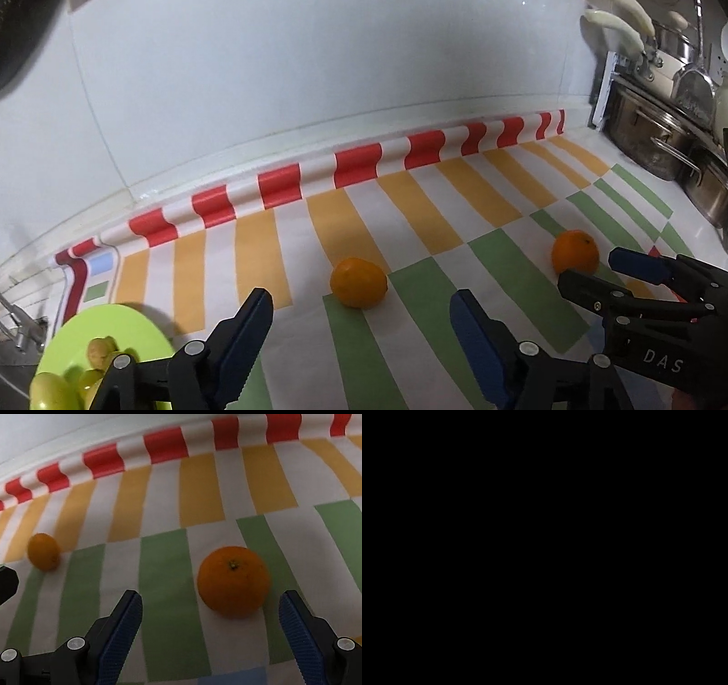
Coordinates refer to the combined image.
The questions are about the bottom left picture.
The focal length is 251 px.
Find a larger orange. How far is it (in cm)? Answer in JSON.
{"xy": [233, 582], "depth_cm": 12.6}
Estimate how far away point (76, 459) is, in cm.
24.8
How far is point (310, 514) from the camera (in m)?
0.191
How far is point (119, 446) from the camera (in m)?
0.248
